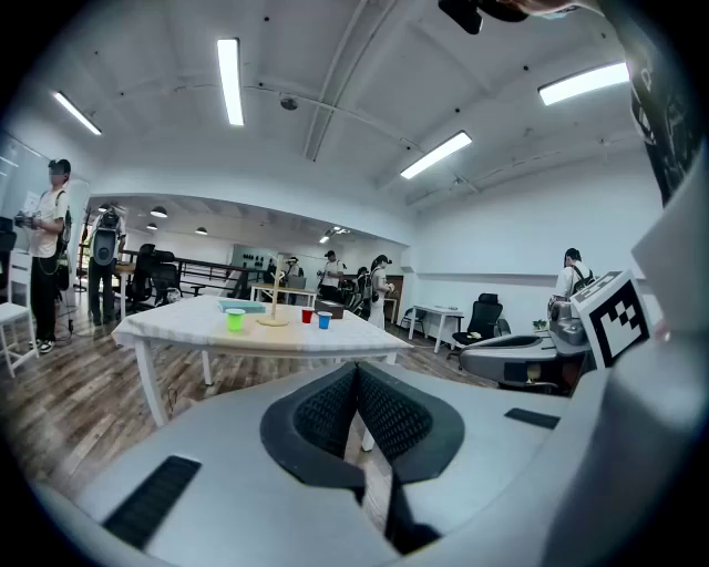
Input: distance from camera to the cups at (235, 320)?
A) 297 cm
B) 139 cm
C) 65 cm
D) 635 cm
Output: C)
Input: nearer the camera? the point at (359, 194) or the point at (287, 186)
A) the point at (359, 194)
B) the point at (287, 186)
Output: B)
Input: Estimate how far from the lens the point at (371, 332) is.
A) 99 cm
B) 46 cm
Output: A)
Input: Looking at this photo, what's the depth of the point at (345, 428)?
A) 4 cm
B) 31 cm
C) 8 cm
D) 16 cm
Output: C)
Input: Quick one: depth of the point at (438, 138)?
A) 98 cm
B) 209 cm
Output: B)
